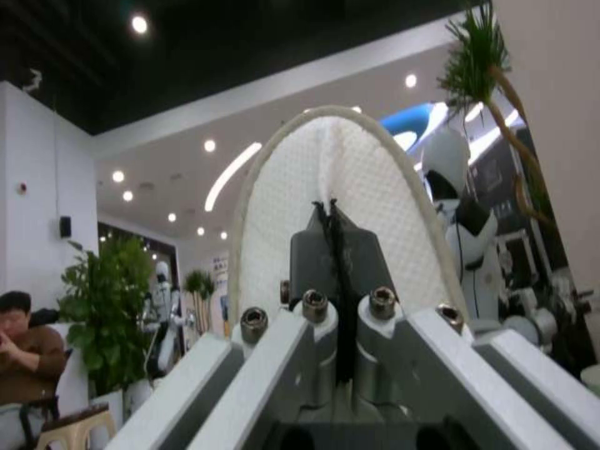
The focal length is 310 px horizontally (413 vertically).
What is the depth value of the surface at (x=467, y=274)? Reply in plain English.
0.97 meters, roughly.
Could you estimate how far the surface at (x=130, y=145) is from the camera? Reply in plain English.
That's 3.84 meters.
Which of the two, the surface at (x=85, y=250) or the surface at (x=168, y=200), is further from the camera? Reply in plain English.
I'd go with the surface at (x=168, y=200).
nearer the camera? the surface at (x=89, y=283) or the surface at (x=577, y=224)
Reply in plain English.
It's the surface at (x=577, y=224).
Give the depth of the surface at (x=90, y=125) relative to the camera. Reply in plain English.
3.81 meters.
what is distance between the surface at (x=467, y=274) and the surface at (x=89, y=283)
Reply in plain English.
Roughly 3.27 meters.
